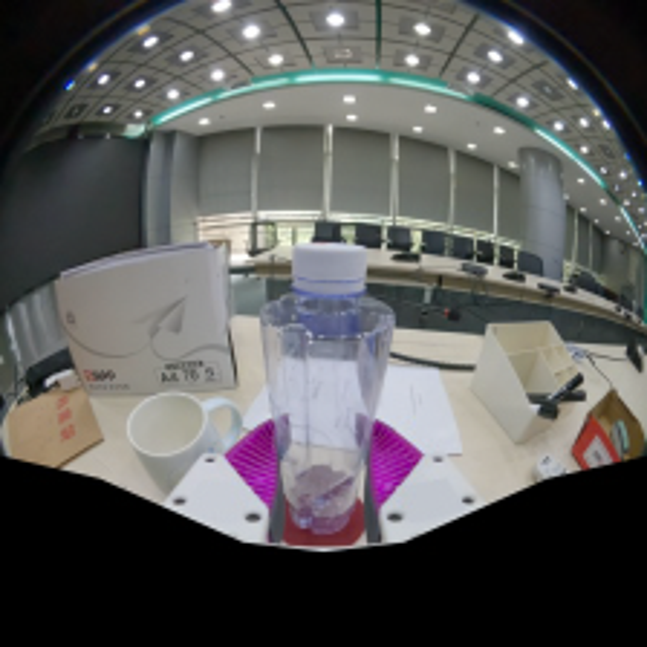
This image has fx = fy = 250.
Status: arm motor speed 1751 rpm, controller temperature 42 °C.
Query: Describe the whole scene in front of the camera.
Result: The camera looks across a light-coloured table in a large meeting room with many ceiling lights, window blinds and rows of dark chairs. On the table are a white mug, a white paper box, a brown packet, loose papers and a pale organizer with dark pens or markers. A clear bottle with a white cap stands in the centre, between the gripper's fingers.
Query: distance from camera to the surface at x=183, y=307, in cm?
Result: 29.7
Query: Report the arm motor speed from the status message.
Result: 1751 rpm
Query: Find the depth of the desk at x=466, y=417. Give it in cm.
Result: 31.7
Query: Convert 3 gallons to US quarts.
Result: 3 US gallons is equal to 12 US quarts.
Query: From the camera, how far is the surface at x=402, y=400, in cm?
Result: 36.3
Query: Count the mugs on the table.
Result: One mug.
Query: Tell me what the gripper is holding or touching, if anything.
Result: The gripper appears to be holding a clear plastic bottle with a white cap between its magenta fingers.
